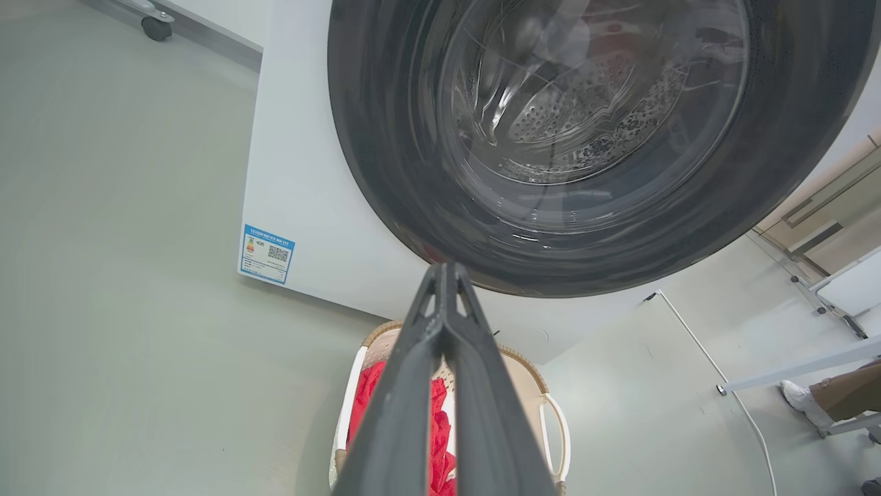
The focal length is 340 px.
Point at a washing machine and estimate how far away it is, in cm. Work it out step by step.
Location: (555, 142)
Opposite edges: (246, 181), (800, 181)
Apparent span = 800 − 246 = 554 px
True span ≈ 61.8 cm
Depth = focal length × true span / apparent span = 340 × 61.8 / 554 = 37.9 cm
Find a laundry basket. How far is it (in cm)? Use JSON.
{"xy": [531, 386], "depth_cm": 51.7}
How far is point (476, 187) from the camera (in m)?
0.41
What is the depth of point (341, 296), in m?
0.56
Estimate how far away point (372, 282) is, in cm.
52.7
